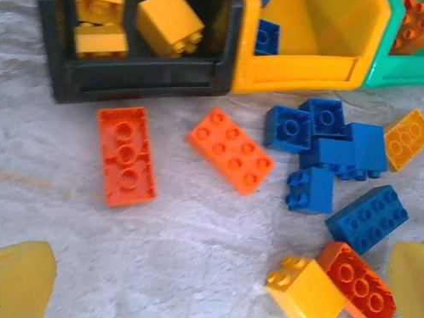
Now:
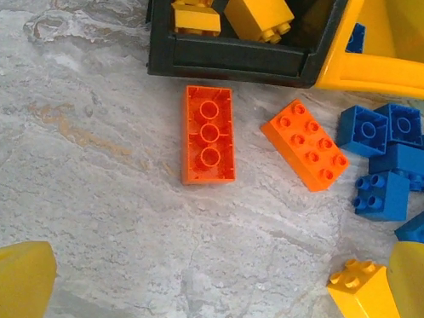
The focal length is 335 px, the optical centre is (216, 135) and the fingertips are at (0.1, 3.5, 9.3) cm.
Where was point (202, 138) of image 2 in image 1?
[119, 161]
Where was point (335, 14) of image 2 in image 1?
[234, 23]
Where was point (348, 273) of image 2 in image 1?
[282, 271]
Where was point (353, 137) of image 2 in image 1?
[277, 137]
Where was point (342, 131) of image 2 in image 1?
[268, 131]
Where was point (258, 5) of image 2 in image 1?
[165, 18]
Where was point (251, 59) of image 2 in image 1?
[159, 75]
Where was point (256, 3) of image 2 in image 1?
[163, 17]
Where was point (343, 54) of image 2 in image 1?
[252, 58]
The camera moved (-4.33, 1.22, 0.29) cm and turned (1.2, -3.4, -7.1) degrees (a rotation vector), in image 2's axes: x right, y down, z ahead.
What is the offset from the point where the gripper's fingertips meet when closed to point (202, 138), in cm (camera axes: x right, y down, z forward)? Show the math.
Same point in image 1: (119, 161)
Lens distortion: small
With the camera's turn undone = (119, 161) rotated by (-1.2, 3.4, 7.1) degrees = (137, 157)
Shift in x = 137 - 202 = -65 px
Pixels from centre = 137 - 216 = -79 px
Depth = (focal length × move right - pixels from centre × move ahead) / shift = (335 × (-4.33) - (-79) × 0.29) / (-65) = (-1450.55 - (-22.91)) / (-65) = -1427.64 / (-65) = 22.0 cm
Right of the camera = (x - centre x) × depth / focal length = (202 - 216) × 22.0 / 335 = -0.9 cm
Down from the camera = (y - centre y) × depth / focal length = (138 - 135) × 22.0 / 335 = 0.2 cm
From the fingertips = (right, down, depth) - fingertips = (-0.9, 0.2, 22.0) - (0.1, 3.5, 9.3) = (-1.0, -3.3, 12.7) cm
Would closing now pinch that exact spot? no
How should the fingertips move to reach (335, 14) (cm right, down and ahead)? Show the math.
Same point in image 1: (234, 23)
Lens distortion: small
With the camera's turn undone = (234, 23) rotated by (-1.2, 3.4, 7.1) degrees = (267, 34)
Shift in x = 267 - 335 = -68 px
Pixels from centre = 267 - 216 = 51 px
Depth = (focal length × move right - pixels from centre × move ahead) / shift = (335 × (-4.33) - 51 × 0.29) / (-68) = (-1450.55 - 14.79) / (-68) = -1465.34 / (-68) = 21.5 cm
Right of the camera ≈ 7.8 cm
Down from the camera ≈ -7.8 cm
From the fingertips = (right, down, depth) - fingertips = (7.8, -7.8, 21.5) - (0.1, 3.5, 9.3) = (7.7, -11.3, 12.2) cm
Would closing now pinch that exact spot? no
